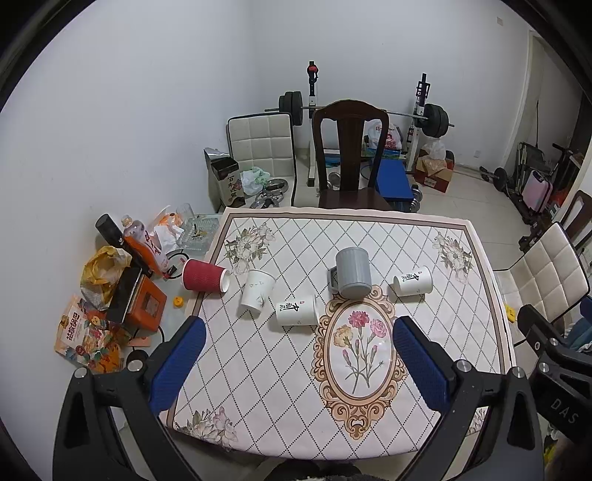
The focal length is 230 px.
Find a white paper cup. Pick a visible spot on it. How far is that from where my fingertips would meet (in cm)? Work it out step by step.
Where the fingertips would meet: at (297, 309), depth ≈ 13.1 cm
White paper cup: at (259, 284), depth ≈ 52.7 cm
Forward = object depth − fingertip depth = 52.7 − 13.1 = 39.6 cm
Right of the fingertips ≈ -8.9 cm
Down from the fingertips ≈ 4.6 cm
Total distance = √(forward² + right² + down²) = √(39.6² + (-8.9)² + 4.6²) = 40.8 cm
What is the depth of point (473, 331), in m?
0.45
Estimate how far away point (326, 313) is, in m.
0.53
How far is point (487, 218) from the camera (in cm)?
172.6
